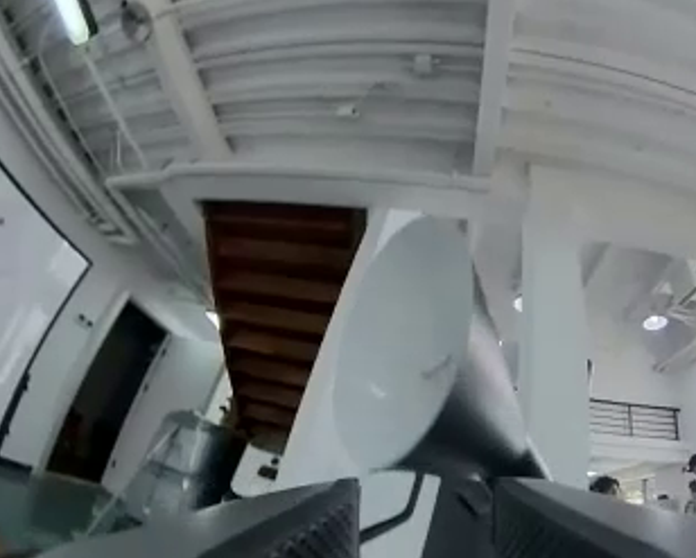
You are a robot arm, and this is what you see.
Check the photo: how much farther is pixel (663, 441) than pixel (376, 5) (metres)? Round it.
3.7 m
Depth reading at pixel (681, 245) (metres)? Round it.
1.3 m
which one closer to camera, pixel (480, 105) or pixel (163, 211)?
Pixel (480, 105)
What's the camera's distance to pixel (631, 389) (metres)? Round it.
5.9 m
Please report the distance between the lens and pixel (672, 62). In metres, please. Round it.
1.0 m
